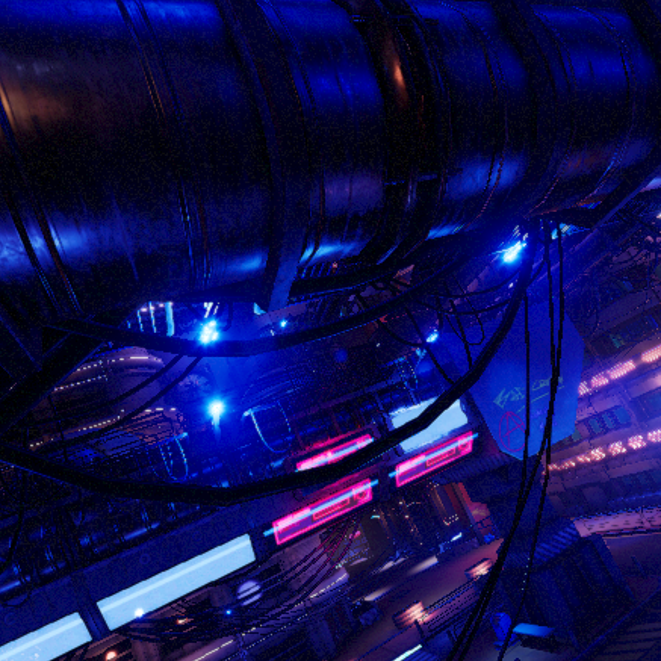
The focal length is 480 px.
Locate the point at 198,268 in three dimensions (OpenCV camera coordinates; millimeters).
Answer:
(-752, -351, 2962)

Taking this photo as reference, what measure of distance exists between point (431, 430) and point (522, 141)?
53.2 feet

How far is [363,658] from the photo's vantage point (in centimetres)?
2864

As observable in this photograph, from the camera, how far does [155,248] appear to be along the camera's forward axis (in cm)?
271

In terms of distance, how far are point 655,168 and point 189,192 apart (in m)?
3.92

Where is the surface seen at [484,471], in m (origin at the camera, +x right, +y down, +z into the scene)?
(7.21, 6.56, 21.43)

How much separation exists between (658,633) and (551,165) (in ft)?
67.5

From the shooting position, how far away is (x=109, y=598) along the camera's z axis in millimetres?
14394

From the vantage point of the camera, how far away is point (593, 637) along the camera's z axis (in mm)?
17483

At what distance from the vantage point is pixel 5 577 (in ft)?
46.5

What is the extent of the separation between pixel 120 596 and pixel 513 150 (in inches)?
639

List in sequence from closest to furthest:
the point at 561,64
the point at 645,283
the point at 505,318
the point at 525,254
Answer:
the point at 561,64 → the point at 505,318 → the point at 525,254 → the point at 645,283

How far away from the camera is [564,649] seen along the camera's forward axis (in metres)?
17.8

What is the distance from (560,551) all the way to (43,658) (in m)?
19.7

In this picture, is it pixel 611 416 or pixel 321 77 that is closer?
pixel 321 77

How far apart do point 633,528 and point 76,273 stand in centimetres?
3452

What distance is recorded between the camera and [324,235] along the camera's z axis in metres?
3.20

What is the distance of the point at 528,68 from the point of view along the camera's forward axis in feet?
10.8

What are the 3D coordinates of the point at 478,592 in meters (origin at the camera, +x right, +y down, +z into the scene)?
(9.68, 17.01, 29.50)

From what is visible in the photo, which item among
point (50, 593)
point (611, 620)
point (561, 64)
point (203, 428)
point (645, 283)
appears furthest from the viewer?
point (203, 428)

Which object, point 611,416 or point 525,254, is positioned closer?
point 525,254

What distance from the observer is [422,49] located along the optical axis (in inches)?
119

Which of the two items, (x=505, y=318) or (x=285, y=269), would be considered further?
(x=505, y=318)
